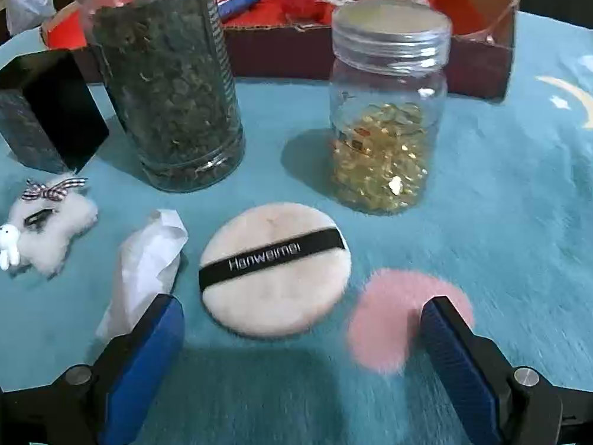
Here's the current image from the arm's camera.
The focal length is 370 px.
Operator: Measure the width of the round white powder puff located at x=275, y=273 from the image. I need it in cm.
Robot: 5.3 centimeters
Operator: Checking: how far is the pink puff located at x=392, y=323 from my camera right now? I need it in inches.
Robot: 4.6 inches
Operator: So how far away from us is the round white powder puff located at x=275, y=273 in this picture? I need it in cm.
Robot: 12.1 centimeters
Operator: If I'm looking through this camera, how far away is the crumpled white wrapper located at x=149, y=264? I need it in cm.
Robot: 11.1 centimeters
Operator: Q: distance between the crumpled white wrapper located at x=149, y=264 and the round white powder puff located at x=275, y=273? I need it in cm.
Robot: 4.2 centimeters
